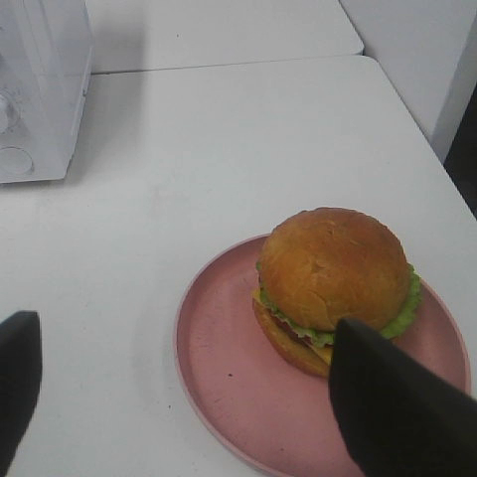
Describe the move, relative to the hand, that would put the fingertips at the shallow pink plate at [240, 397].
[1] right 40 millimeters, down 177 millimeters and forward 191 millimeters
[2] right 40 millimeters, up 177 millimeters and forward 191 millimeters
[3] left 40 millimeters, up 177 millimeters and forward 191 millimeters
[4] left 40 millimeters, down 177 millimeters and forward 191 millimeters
[1]
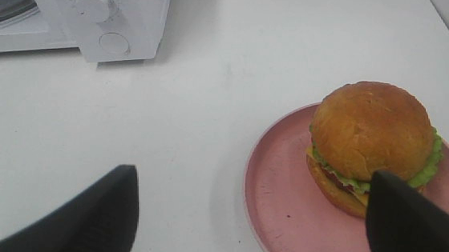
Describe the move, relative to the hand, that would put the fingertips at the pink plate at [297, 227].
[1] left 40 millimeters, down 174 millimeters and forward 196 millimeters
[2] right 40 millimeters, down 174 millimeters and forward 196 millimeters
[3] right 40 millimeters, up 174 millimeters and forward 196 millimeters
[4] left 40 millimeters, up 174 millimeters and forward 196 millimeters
[2]
